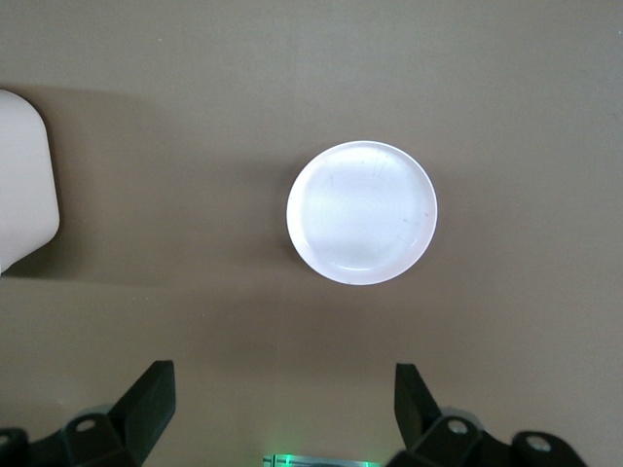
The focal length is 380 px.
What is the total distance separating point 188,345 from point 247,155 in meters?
0.303

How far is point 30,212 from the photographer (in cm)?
43.1

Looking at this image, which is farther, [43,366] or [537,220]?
[43,366]

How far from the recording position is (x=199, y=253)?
20.28 inches

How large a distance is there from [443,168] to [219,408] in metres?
0.494

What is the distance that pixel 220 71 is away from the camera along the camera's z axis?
438 millimetres

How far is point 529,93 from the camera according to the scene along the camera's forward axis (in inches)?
16.90

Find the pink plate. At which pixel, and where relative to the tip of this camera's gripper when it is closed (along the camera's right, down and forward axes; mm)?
(362, 212), offset (73, -89, 318)

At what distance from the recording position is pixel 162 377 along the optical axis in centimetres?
13.5

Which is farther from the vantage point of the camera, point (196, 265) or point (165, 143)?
point (196, 265)

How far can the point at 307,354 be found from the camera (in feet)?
1.832

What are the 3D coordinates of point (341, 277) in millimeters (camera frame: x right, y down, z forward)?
(36, 56, 500)

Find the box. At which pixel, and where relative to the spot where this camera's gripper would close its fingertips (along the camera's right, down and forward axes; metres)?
(24,181), offset (-0.313, -0.120, 0.254)

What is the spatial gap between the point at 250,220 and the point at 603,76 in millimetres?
444

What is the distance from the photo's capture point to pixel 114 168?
0.482m

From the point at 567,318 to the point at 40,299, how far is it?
29.83 inches

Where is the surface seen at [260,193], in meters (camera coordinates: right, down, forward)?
(-0.069, -0.054, 0.483)

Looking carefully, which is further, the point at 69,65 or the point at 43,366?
the point at 43,366

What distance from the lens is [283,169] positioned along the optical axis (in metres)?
0.472
